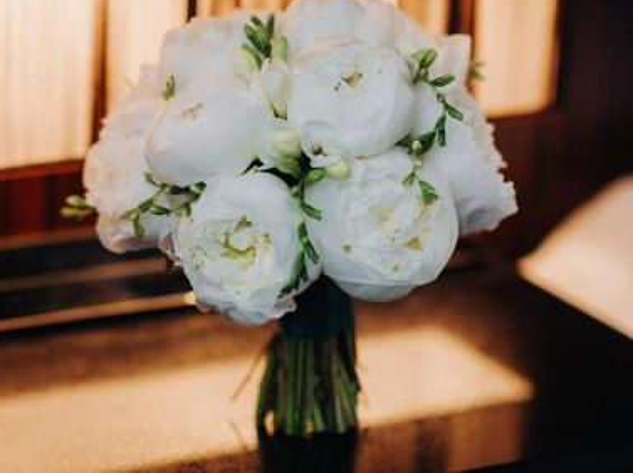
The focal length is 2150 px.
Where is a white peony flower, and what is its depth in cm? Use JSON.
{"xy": [381, 228], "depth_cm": 122.4}
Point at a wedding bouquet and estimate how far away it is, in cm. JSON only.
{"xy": [299, 178], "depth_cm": 124.7}
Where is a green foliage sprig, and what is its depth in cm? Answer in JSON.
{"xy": [439, 124], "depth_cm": 124.4}
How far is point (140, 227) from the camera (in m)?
1.322
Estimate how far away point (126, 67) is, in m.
1.583
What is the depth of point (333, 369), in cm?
138.4
